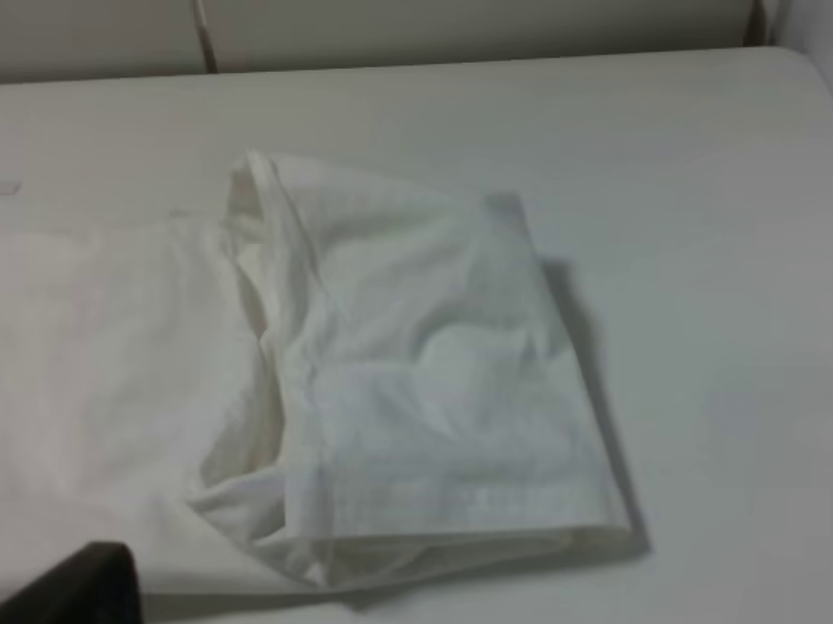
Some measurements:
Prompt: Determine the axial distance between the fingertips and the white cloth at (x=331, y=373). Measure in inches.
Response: 12.0

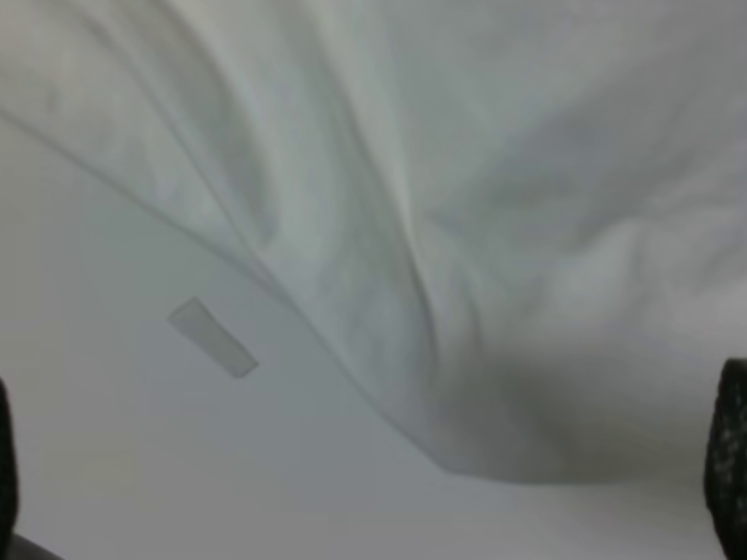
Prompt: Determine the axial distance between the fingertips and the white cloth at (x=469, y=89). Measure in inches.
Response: 4.8

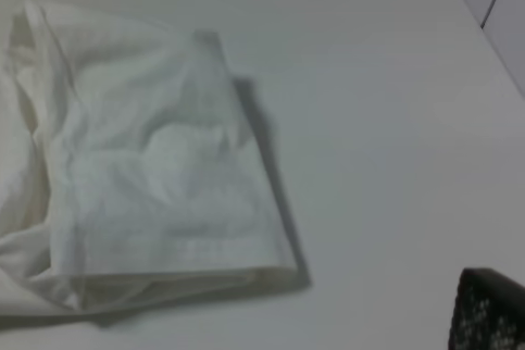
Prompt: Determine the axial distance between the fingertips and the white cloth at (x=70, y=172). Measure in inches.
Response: 11.6

